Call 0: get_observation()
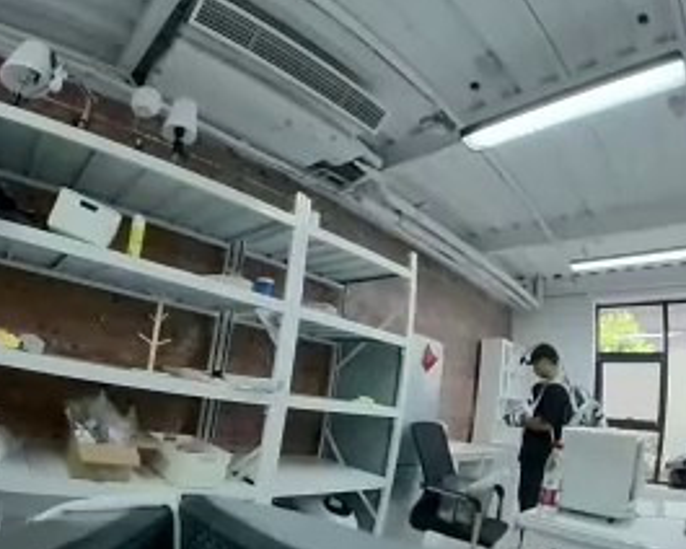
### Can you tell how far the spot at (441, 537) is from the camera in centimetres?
From the lens, the spot at (441, 537) is about 285 centimetres away.

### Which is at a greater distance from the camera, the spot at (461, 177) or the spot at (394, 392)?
Depth comparison of the spot at (461, 177) and the spot at (394, 392): the farther is the spot at (461, 177).

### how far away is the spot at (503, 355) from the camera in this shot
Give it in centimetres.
In camera coordinates, the spot at (503, 355) has a depth of 462 centimetres.

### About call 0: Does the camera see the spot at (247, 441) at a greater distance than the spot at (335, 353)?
No

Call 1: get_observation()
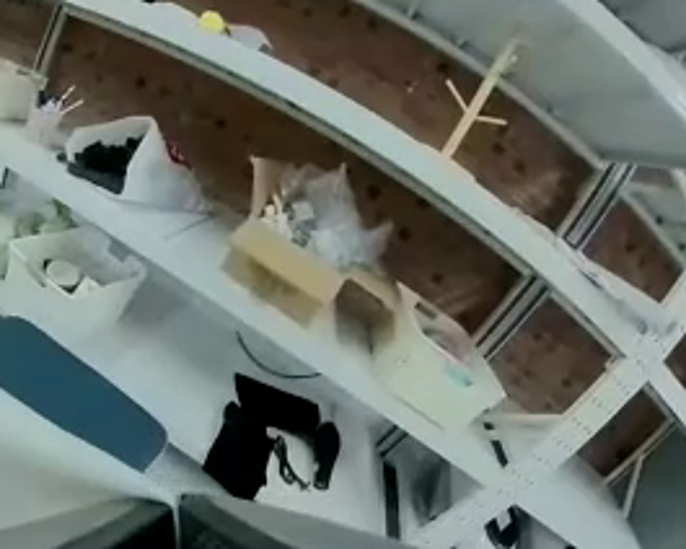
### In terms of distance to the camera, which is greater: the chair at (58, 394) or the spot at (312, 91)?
Between the chair at (58, 394) and the spot at (312, 91), the greater distance from the camera belongs to the spot at (312, 91).

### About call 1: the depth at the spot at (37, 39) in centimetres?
The distance from the camera to the spot at (37, 39) is 111 centimetres.

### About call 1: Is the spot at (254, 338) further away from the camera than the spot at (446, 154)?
Yes

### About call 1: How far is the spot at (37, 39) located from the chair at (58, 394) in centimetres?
In the real scene, the spot at (37, 39) and the chair at (58, 394) are separated by 151 centimetres, point to point.

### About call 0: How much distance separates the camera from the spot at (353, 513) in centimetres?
Along the camera's viewing axis, the spot at (353, 513) is 218 centimetres out.

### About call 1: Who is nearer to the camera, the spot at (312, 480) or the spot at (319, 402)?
Weighing the spot at (312, 480) against the spot at (319, 402) for camera distance, the nearer is the spot at (312, 480).

